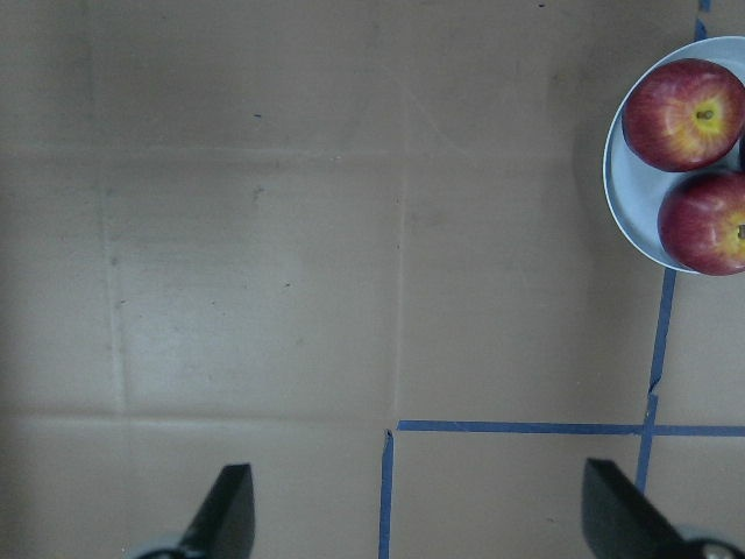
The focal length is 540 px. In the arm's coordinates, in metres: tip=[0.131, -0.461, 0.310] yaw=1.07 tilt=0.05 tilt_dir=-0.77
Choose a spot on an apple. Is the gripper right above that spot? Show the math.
Apple: pixel (683, 113)
Going straight down, the gripper lands at: (395, 295)
Gap right in the picture ≈ 0.198 m
Gap up in the picture ≈ 0.137 m
Picture right, in the arm's axes = (cos(yaw), sin(yaw)) = (cos(1.07), sin(1.07)) = (0.480, 0.877)
Picture up, in the arm's axes = (-sin(yaw), cos(yaw)) = (-0.877, 0.480)
Move = gap right · picture right + gap up · picture up = 0.198 · (0.480, 0.877) + 0.137 · (-0.877, 0.480) = (-0.025, 0.239) m
Target = tip + move = (0.131, -0.461) + (-0.025, 0.239) = (0.106, -0.222) m
Length of the move = √((-0.025)² + 0.239²) = 0.240 m
Lined up (within 0.02 m)? 0.240 ≥ 0.02, so no
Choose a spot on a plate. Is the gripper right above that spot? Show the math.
Plate: pixel (637, 186)
Going straight down, the gripper lands at: (395, 295)
Gap right in the picture ≈ 0.198 m
Gap up in the picture ≈ 0.089 m
Picture right, in the arm's axes = (cos(yaw), sin(yaw)) = (cos(1.07), sin(1.07)) = (0.480, 0.877)
Picture up, in the arm's axes = (-sin(yaw), cos(yaw)) = (-0.877, 0.480)
Move = gap right · picture right + gap up · picture up = 0.198 · (0.480, 0.877) + 0.089 · (-0.877, 0.480) = (0.017, 0.216) m
Target = tip + move = (0.131, -0.461) + (0.017, 0.216) = (0.148, -0.245) m
Length of the move = √(0.017² + 0.216²) = 0.217 m
Lined up (within 0.02 m)? 0.217 ≥ 0.02, so no
